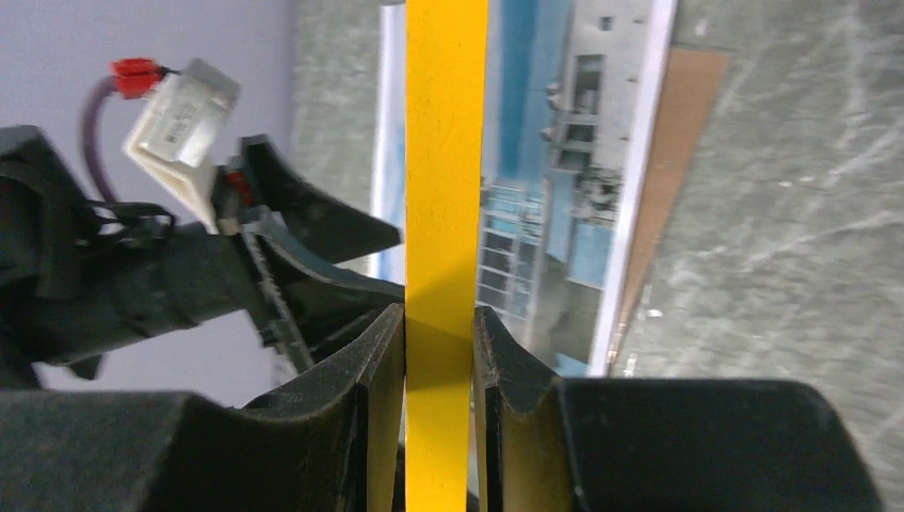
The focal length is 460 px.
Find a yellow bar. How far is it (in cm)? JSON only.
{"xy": [447, 24], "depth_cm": 10.9}
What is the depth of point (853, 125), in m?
0.263
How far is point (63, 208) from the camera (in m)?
0.211
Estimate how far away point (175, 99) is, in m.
0.198
